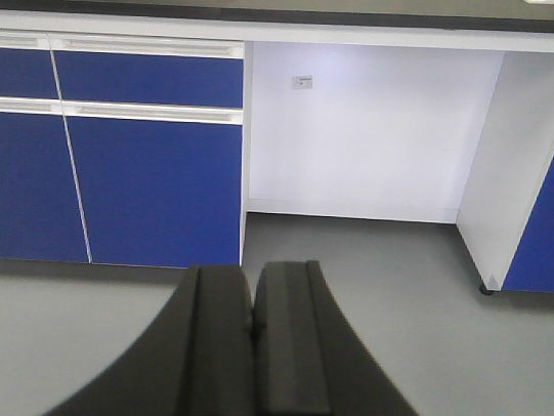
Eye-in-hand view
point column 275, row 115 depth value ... 5 feet
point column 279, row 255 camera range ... 5 feet
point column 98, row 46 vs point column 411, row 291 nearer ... point column 98, row 46
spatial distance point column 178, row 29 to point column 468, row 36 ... 2 feet
